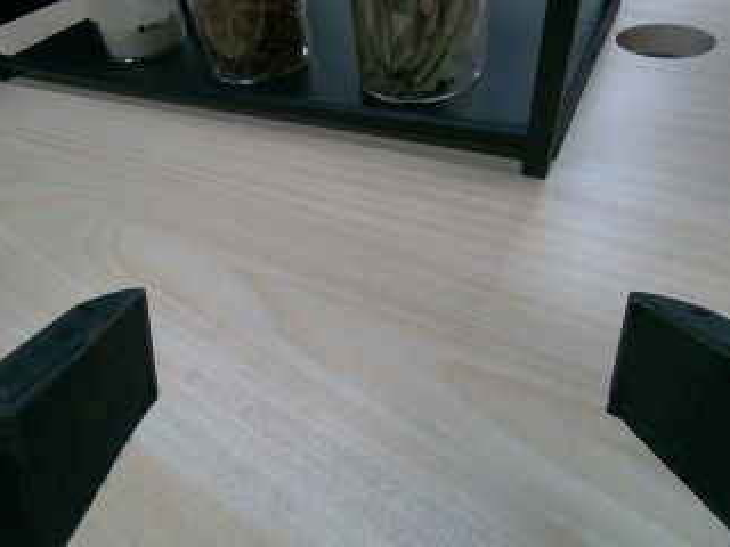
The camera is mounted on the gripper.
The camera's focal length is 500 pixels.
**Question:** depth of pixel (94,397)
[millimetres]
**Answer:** 63 millimetres.

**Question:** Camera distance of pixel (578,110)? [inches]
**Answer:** 9.8 inches.

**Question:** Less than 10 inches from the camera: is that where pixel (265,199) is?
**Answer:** Yes.

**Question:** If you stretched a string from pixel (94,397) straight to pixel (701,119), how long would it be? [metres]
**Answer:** 0.270 metres.

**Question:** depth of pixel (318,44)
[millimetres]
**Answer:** 314 millimetres.

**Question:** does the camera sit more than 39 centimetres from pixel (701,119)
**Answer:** No.

